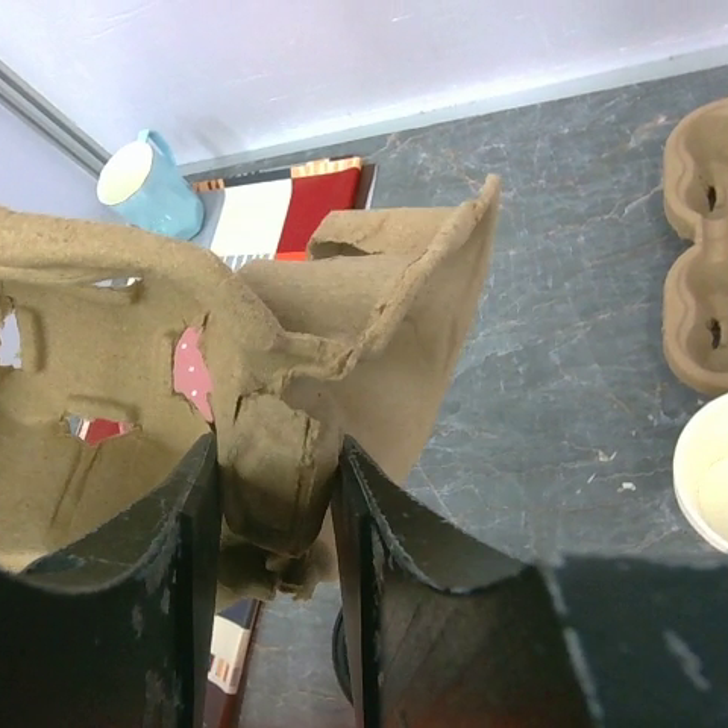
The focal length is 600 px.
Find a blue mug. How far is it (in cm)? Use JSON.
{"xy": [143, 185], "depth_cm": 63.5}
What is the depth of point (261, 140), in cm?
74.0
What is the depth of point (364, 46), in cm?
57.6
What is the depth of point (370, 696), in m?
0.083
